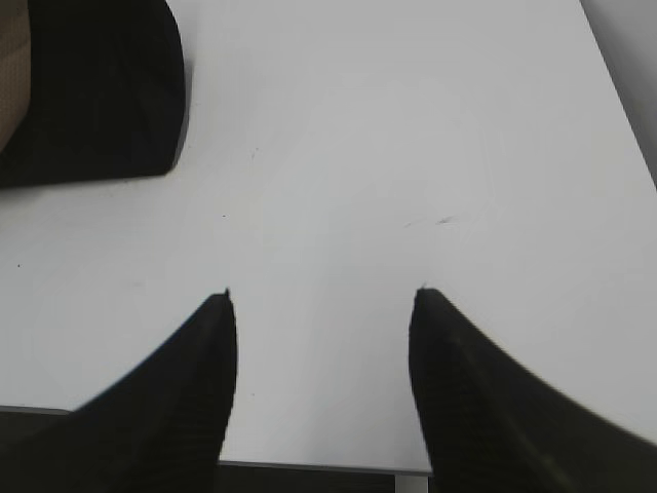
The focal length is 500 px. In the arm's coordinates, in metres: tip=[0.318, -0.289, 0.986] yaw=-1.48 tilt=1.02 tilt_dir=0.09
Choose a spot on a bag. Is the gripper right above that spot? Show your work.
Bag: at (93, 92)
Where the gripper would land: (325, 469)
Error right in the picture ~ -0.158 m
Error up in the picture ~ 0.234 m
Picture right, in the arm's axes = (cos(yaw), sin(yaw)) = (cos(-1.48), sin(-1.48)) = (0.091, -0.996)
Picture up, in the arm's axes = (-sin(yaw), cos(yaw)) = (0.996, 0.091)
Move = error right * picture right + error up * picture up = -0.158 * (0.091, -0.996) + 0.234 * (0.996, 0.091) = (0.219, 0.179) m
New position = tip + move = (0.318, -0.289) + (0.219, 0.179) = (0.537, -0.110) m
Length of the move = sqrt(0.219**2 + 0.179**2) = 0.283 m
Lined up (within 0.02 m)? 0.283 >= 0.02, so no
